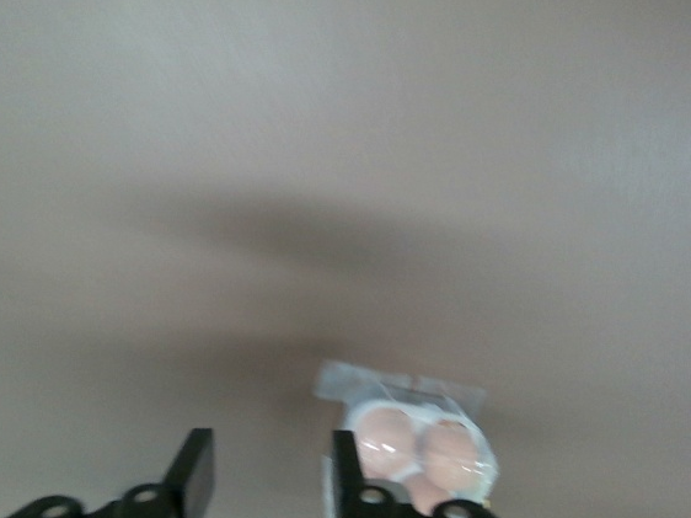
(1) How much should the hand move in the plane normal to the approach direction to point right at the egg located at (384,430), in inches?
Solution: Shift 2.7in to the right and 2.3in down.
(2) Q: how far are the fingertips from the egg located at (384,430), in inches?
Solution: Distance is 7.3in.
